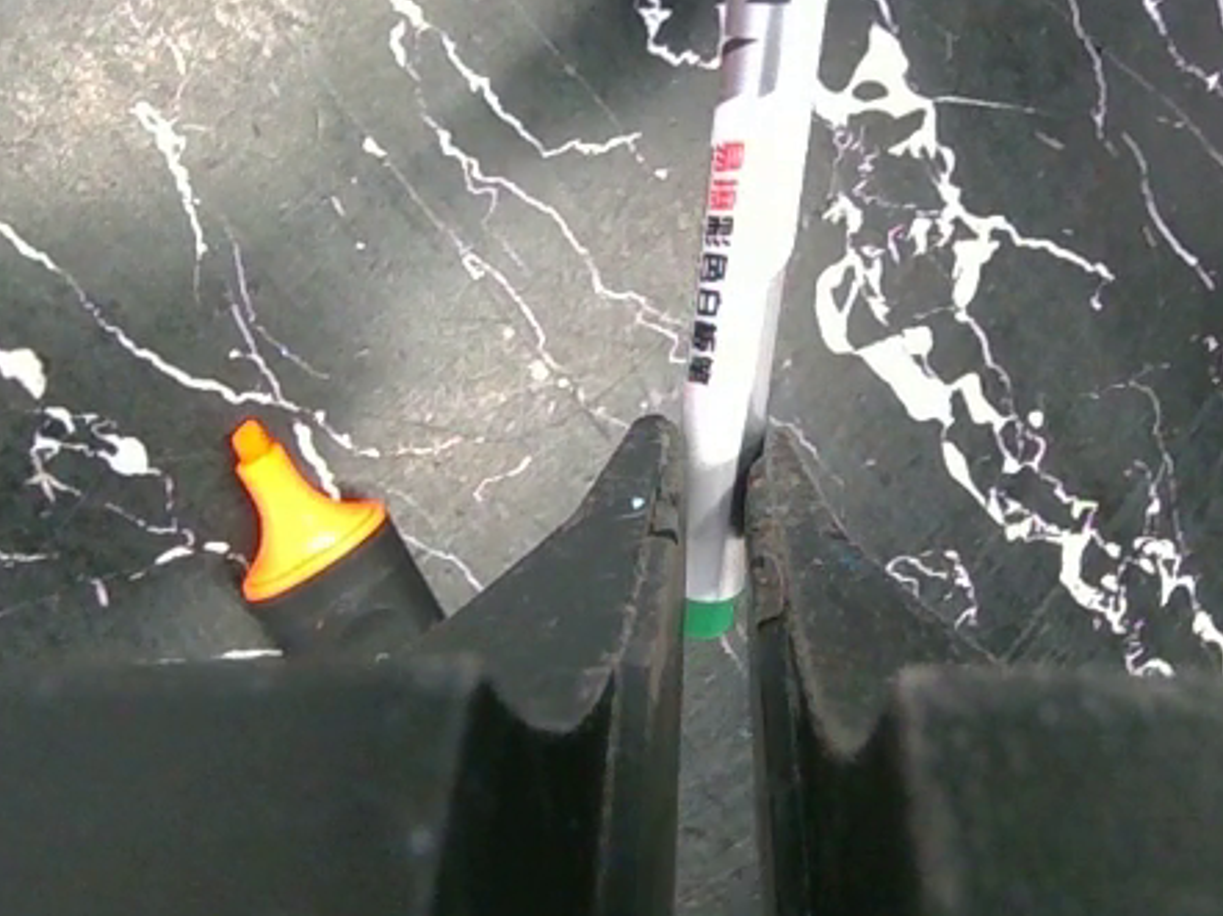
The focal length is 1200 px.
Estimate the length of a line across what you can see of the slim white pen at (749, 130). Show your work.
Real span: about 1.0 cm
Endpoints: (715, 127), (808, 137)
Span in the image = sqrt((808 - 715)^2 + (137 - 127)^2) = 94 px
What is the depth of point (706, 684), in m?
0.26
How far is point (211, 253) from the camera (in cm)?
21.0
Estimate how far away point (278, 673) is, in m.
0.03
